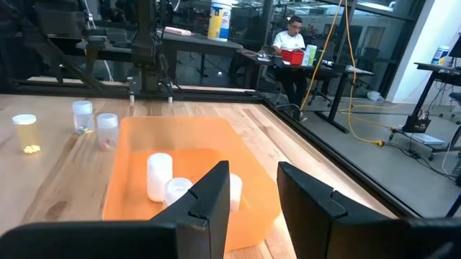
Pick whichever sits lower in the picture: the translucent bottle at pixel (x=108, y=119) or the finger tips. the finger tips
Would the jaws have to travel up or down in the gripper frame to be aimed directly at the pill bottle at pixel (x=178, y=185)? down
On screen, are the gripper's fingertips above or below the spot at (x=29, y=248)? above
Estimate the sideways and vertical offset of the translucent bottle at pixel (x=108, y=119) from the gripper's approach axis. 22.9 cm left; 6.9 cm down
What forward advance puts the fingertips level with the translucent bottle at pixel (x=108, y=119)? 28.6 cm
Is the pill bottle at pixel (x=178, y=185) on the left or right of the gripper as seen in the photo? left
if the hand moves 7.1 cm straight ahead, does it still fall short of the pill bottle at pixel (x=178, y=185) yes
